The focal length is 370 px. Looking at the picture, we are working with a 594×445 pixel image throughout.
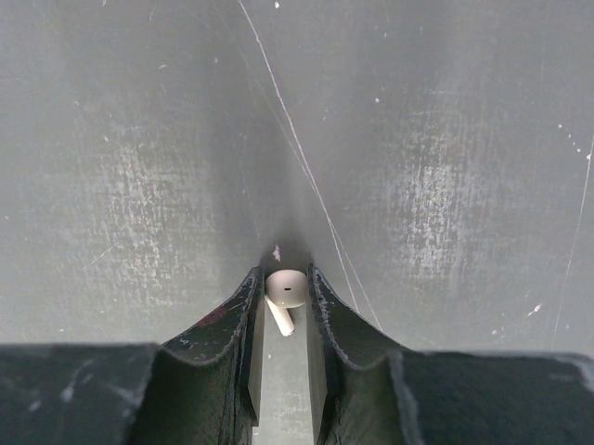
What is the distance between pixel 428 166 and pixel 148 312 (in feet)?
0.43

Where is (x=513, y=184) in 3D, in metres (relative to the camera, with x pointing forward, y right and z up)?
(0.137, 0.082, 0.016)

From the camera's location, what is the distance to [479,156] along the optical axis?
134mm

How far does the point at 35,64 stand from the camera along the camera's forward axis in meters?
0.13

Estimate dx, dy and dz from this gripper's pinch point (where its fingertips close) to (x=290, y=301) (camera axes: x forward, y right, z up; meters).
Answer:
(-0.002, 0.001, -0.011)

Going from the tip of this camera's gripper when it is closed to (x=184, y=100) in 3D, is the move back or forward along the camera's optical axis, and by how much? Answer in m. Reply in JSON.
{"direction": "back", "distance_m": 0.019}

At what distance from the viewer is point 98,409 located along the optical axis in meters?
0.03

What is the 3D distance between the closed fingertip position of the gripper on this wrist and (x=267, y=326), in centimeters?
2.9

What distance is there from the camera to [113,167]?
0.454 ft

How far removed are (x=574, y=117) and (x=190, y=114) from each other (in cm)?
13.8

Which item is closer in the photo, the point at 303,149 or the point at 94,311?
the point at 303,149

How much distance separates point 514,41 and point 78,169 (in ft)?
0.54

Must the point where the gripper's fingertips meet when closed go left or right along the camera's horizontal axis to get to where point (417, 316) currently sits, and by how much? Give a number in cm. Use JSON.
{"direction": "right", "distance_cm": 5.6}

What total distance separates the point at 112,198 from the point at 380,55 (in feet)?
0.37

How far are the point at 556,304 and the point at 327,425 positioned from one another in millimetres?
139

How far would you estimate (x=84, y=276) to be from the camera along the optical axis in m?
0.15

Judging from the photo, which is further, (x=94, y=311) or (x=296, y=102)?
(x=94, y=311)

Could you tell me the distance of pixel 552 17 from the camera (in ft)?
0.39

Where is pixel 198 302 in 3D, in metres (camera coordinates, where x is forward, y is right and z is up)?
(0.158, -0.043, -0.034)

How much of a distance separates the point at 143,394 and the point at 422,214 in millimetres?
129

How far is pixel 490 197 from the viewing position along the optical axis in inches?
5.48

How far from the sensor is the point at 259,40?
0.12 metres

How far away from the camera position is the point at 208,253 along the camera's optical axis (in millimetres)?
150

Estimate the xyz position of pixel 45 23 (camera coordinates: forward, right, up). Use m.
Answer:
(0.122, -0.085, 0.069)
